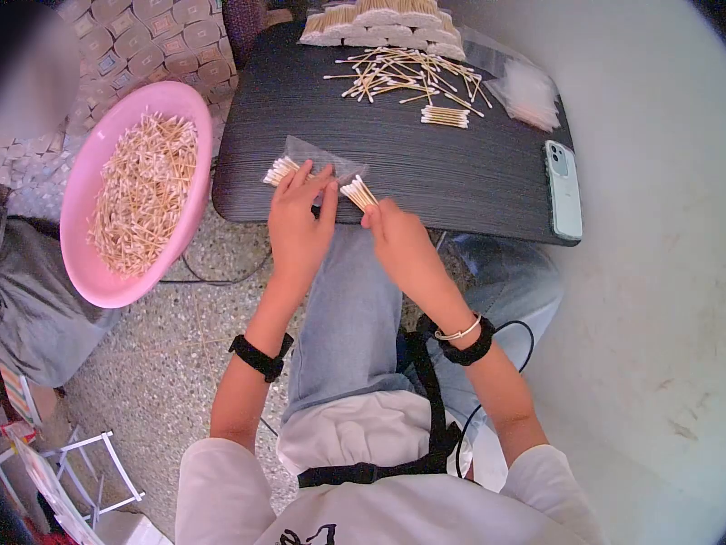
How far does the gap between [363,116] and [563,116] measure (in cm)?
37.8

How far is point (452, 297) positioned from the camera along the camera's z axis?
0.864ft

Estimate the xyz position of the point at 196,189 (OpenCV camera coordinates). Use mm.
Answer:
(-201, -102, 282)

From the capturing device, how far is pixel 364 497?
216 mm

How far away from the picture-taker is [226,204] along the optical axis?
1.078 feet

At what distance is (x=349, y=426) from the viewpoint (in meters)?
0.35

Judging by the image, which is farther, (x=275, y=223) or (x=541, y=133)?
(x=541, y=133)

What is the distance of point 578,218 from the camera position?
356 mm

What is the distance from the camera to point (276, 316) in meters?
0.29

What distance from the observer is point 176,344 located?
763 mm

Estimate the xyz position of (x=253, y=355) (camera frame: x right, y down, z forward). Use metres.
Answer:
(-0.126, 0.093, 0.289)

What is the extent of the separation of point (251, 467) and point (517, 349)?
1.487 ft

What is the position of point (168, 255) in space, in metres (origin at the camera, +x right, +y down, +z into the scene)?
(-0.236, -0.025, 0.278)

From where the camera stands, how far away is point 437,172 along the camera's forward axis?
341mm

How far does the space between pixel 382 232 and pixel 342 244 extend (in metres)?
0.11

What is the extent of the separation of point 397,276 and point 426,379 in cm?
25.9

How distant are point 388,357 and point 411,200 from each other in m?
0.23

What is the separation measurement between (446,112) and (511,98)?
0.451 ft

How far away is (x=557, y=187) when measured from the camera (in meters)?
0.35
